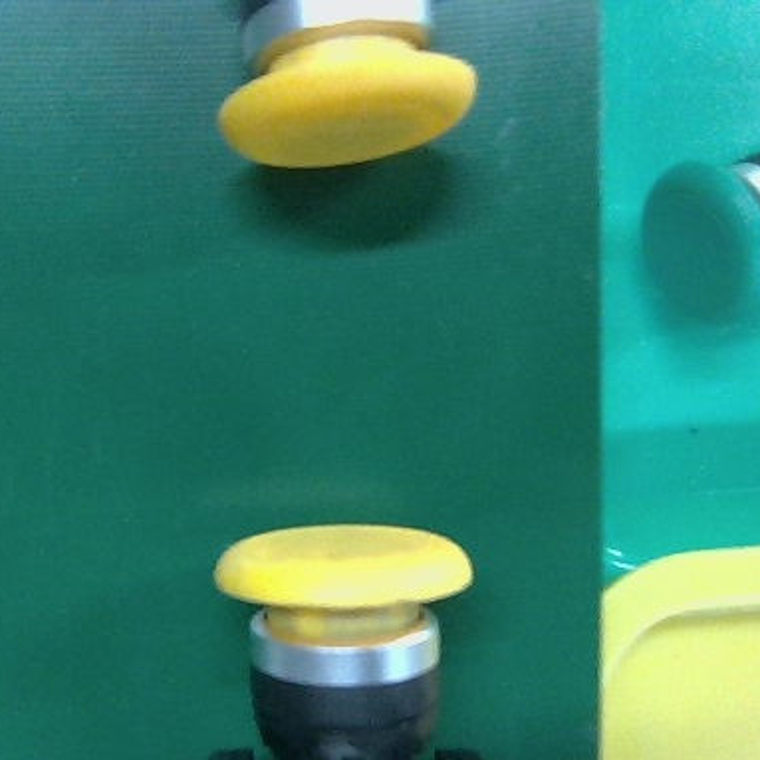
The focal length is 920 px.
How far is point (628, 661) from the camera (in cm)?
25.1
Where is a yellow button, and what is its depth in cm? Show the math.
Pixel: (344, 100)
Edge pixels: (221, 124), (474, 74)
Size in pixels = √((474 − 221)² + (124 − 74)²) = 258 px
Actual size ≈ 3.9 cm
Depth = focal length × actual size ÷ size in pixels = 920 × 3.9 ÷ 258 = 13.9 cm
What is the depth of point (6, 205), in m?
0.15
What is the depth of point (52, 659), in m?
0.16
